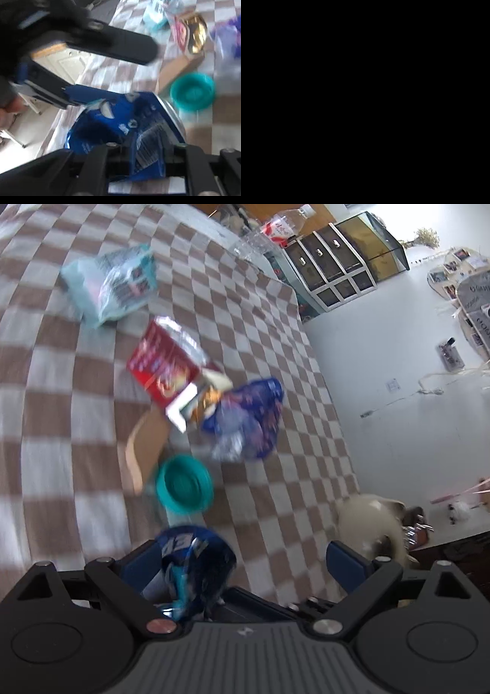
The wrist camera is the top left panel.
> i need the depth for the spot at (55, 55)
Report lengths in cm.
133 centimeters
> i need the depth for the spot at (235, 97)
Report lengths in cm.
21 centimeters
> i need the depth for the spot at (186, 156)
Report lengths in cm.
9 centimeters
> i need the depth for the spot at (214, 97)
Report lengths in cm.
22 centimeters
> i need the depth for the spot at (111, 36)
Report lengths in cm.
10 centimeters
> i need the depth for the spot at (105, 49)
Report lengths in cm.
11 centimeters
